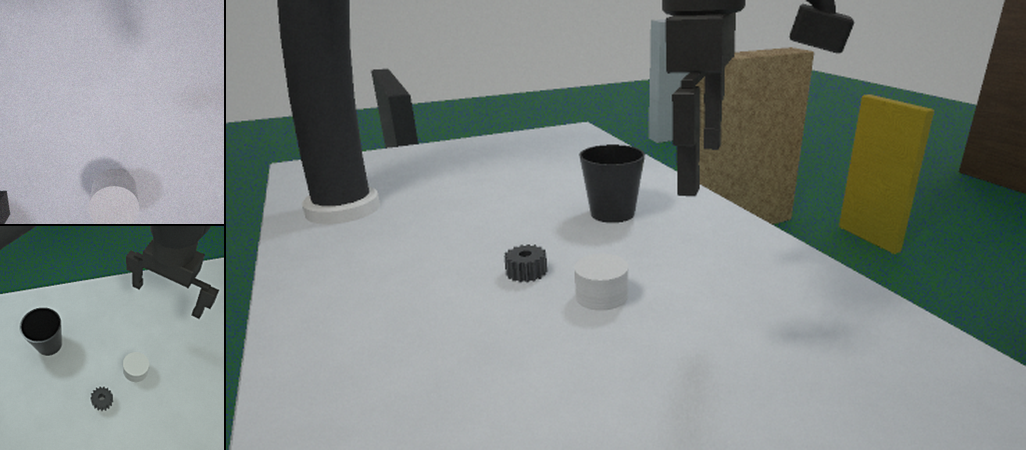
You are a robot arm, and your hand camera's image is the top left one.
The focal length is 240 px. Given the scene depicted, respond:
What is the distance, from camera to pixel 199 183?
27.4 cm

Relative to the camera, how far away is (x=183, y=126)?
0.255m

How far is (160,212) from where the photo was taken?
0.940 ft

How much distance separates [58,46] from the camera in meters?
0.232

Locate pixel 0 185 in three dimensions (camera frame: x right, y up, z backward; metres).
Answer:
(-0.128, -0.084, -0.280)

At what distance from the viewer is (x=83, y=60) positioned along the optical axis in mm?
236

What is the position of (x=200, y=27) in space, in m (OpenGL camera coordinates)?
(0.087, 0.083, -0.224)

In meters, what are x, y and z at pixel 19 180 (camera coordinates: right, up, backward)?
(-0.106, -0.077, -0.278)

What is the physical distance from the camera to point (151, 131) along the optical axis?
257 mm

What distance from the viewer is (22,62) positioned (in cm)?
23.8

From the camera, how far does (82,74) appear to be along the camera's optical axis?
24.0cm

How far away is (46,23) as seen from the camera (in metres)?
0.226
